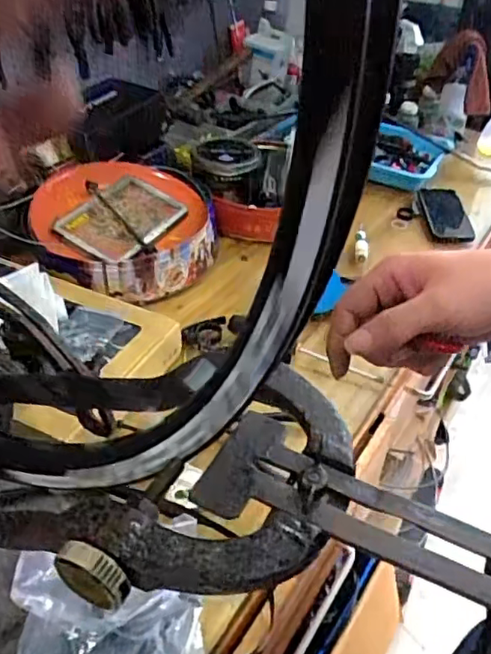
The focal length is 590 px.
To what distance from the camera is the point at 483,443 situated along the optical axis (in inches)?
70.15

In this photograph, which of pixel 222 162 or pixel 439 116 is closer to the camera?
pixel 222 162

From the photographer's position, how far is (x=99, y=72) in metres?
1.081

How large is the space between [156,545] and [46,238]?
0.726m

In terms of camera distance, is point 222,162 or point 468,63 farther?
point 468,63

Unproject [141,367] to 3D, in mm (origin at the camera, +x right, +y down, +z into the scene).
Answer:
(-131, 50, 753)

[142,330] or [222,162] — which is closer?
[142,330]

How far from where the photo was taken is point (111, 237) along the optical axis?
0.896 meters

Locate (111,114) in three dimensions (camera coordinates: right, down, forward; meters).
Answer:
(-0.251, -0.397, 1.110)

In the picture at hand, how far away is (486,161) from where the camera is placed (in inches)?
52.63

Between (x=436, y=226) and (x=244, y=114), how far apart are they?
1.611 ft

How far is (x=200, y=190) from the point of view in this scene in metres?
1.061

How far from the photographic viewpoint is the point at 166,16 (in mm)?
1178

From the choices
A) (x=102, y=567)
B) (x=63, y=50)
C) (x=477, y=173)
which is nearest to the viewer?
(x=102, y=567)

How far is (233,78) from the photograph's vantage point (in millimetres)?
1433

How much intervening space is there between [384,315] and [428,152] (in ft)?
3.518

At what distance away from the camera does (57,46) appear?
3.250 ft

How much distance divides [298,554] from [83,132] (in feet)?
3.280

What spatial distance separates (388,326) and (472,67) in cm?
142.0

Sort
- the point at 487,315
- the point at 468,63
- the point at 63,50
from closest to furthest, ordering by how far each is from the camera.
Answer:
the point at 487,315, the point at 63,50, the point at 468,63

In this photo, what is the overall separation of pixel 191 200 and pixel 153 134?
0.264 meters

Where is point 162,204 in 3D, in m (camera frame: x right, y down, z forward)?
(-0.136, -0.202, 0.977)

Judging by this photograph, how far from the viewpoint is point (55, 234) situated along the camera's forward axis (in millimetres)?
871
